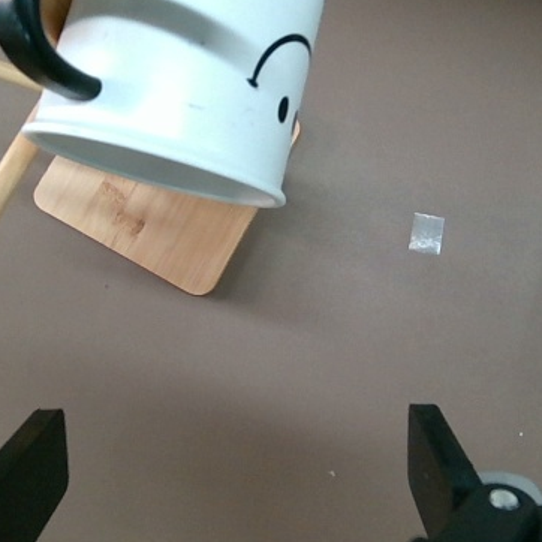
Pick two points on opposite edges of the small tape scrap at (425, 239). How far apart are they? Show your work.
Actual size ≈ 3.1 cm
Endpoints: (423, 253), (430, 215)
Size in the image = √((430 − 423)² + (253 − 215)²) = 39 px
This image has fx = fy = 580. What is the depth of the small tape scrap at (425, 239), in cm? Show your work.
Distance from the camera = focal length × actual size ÷ size in the image = 580 × 3.1 ÷ 39 = 46.1 cm
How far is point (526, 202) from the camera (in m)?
0.456
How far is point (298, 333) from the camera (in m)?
0.441
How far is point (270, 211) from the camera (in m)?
0.457
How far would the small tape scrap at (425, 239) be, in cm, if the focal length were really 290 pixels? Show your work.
Distance from the camera = focal length × actual size ÷ size in the image = 290 × 3.1 ÷ 39 = 23.1 cm
